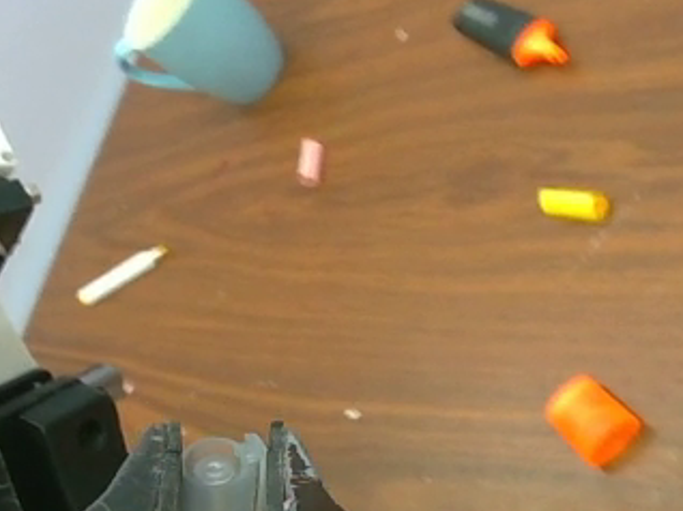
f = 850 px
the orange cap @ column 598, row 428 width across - 0.026 metres
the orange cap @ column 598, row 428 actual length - 0.036 metres
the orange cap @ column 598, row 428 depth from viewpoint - 0.349 metres
